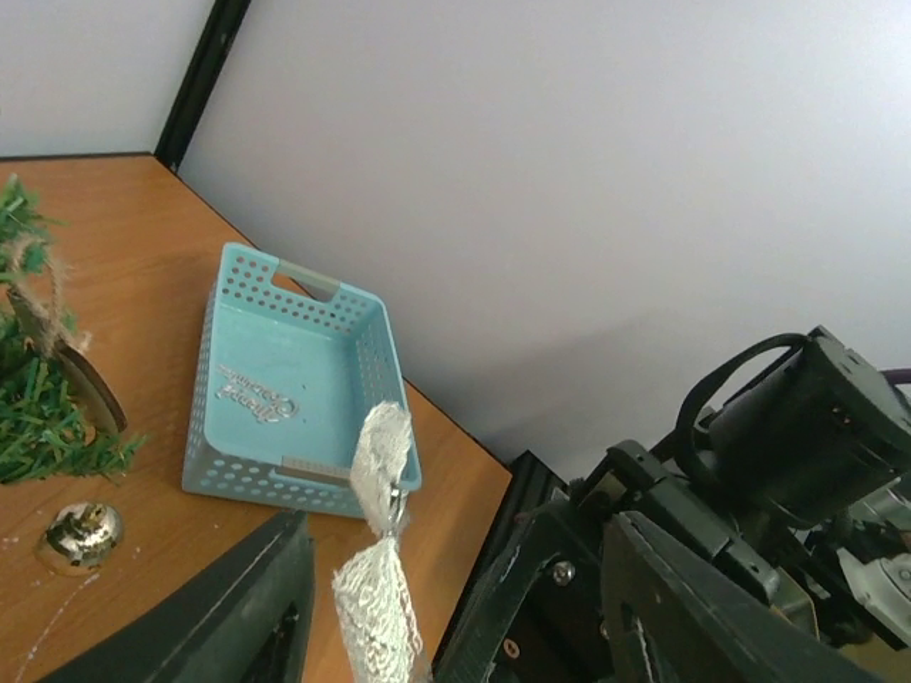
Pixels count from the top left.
lateral move to align with the small gold bell at (70, 530) (meters; use signs: + is right) ... -0.192
fingertips to the small gold bell at (70, 530) along approach axis (meters) ... 0.136
